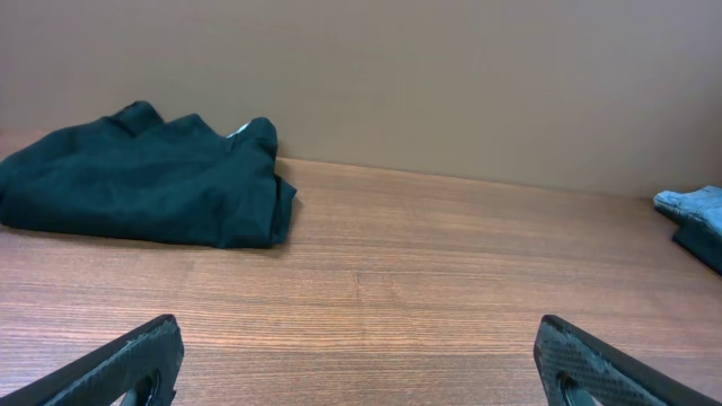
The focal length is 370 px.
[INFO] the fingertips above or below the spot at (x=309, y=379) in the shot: above
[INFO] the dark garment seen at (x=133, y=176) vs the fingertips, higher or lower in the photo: higher
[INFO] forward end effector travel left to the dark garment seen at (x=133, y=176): 29.2 cm
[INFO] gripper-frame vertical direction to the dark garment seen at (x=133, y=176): down
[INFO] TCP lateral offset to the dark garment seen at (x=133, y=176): 24.5 cm to the left
